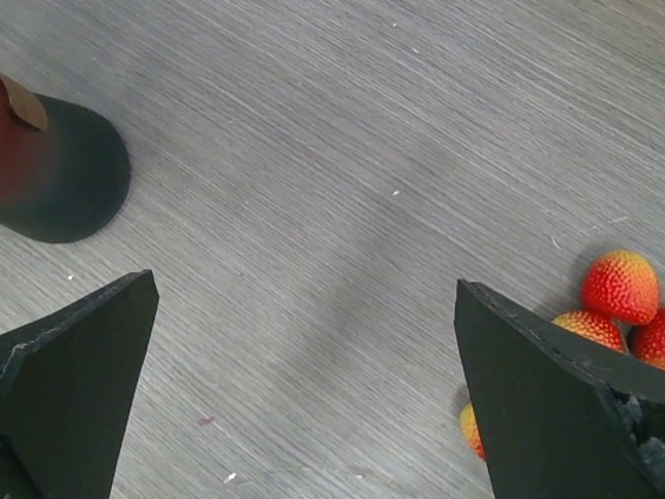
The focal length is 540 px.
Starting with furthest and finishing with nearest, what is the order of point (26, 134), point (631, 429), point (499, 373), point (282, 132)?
1. point (282, 132)
2. point (26, 134)
3. point (499, 373)
4. point (631, 429)

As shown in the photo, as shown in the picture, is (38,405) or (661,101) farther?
(661,101)

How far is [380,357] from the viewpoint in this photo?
1.043 ft

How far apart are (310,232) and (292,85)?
0.10 meters

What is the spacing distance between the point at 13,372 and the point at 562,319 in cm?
26.8

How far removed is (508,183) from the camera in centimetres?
32.1

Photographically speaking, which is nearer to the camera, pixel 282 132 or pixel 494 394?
pixel 494 394

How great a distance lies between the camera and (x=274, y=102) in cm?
33.7

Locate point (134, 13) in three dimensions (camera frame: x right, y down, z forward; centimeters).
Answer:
(-13.3, -15.9, 35.0)

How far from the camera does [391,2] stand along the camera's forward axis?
1.106 ft

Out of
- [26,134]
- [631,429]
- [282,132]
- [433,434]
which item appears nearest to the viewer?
[631,429]

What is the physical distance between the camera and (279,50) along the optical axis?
0.34 m

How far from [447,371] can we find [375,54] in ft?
0.64

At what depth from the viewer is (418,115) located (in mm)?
329

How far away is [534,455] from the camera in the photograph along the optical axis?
10.1 centimetres

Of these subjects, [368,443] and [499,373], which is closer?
[499,373]

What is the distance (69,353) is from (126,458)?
26.0cm

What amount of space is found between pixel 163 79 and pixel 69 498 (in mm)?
296

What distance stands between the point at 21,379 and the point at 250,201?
0.26 meters

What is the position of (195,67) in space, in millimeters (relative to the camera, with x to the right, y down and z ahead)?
(-89, -119, 343)

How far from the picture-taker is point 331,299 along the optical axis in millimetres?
323

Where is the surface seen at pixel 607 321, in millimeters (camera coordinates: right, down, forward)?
(140, 36, 282)

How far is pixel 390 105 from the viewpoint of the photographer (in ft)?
1.09
